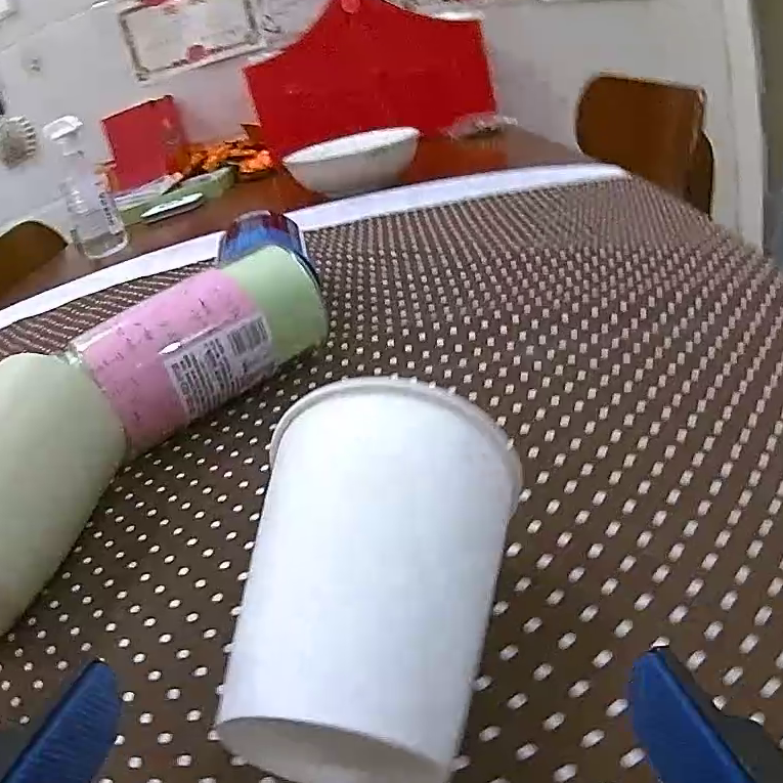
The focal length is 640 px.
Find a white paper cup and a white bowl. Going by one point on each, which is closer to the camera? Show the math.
White paper cup: pixel (361, 625), depth ≈ 12.6 cm
White bowl: pixel (356, 164), depth ≈ 65.3 cm
Compare the depths: 12.6 < 65.3
Closer: white paper cup
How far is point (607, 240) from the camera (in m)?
0.41
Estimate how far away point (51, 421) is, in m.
0.23
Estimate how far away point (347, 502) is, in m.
0.14
